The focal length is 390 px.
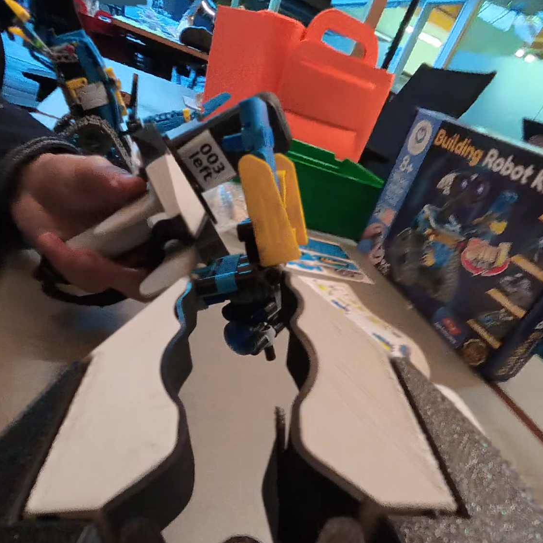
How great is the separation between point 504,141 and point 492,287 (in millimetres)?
162

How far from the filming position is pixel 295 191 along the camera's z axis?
0.153m

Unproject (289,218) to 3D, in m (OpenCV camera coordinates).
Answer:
(0.006, -0.019, 0.153)

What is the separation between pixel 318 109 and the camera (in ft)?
2.705

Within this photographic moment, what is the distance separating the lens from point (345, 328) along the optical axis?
0.343 feet

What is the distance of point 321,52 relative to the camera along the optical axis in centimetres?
76.5

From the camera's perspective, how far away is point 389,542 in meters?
0.057

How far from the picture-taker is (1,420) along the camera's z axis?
19.5 centimetres

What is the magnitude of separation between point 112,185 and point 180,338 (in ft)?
0.568

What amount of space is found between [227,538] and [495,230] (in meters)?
0.430

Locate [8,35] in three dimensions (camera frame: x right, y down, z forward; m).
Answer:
(-2.013, -1.762, 3.072)

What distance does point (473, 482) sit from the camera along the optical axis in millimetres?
64

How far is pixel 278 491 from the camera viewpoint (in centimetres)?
22.2

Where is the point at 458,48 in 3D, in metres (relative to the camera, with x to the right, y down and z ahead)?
(2.335, -2.757, 5.510)

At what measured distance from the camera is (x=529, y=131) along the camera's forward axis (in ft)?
6.580
